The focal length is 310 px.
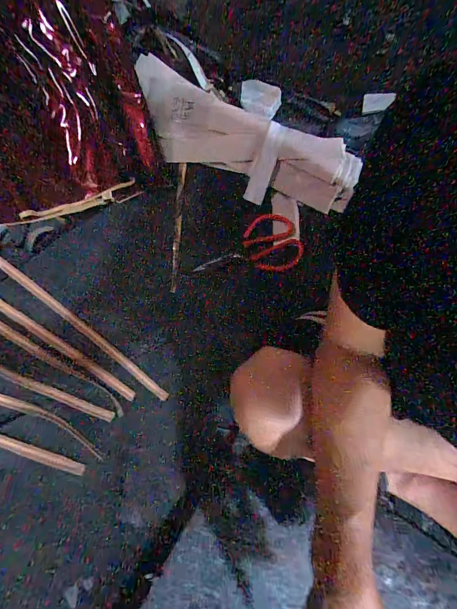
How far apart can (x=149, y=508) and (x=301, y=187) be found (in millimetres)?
619

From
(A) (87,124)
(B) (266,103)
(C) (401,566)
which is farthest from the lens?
(B) (266,103)

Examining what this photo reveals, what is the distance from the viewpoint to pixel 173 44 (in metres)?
0.537

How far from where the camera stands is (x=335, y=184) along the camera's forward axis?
0.632 metres

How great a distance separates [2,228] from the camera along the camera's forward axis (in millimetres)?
536

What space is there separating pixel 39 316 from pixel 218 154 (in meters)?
0.447

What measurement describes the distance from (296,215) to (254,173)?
0.121 m

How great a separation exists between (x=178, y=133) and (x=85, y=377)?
488 mm

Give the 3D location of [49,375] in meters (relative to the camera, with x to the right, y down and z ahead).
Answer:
(-0.292, 0.114, 0.510)

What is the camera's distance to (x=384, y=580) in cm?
48.2

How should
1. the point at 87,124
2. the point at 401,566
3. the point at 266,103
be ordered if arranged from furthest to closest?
1. the point at 266,103
2. the point at 87,124
3. the point at 401,566

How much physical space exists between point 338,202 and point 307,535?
0.569 meters

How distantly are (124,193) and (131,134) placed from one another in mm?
113

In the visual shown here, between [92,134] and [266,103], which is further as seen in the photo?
[266,103]

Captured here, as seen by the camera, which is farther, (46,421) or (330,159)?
(330,159)

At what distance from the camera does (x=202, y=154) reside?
1.986 ft

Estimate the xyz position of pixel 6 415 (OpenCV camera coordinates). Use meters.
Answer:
(-0.345, 0.171, 0.489)

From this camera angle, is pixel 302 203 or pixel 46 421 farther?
pixel 302 203

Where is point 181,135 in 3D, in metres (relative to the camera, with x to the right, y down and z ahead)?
(-0.093, -0.339, 0.599)

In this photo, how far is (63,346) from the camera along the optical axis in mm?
521

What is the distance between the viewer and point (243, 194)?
63.2cm

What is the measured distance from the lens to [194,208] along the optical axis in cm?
63.0

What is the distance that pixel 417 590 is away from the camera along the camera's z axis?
48.4cm
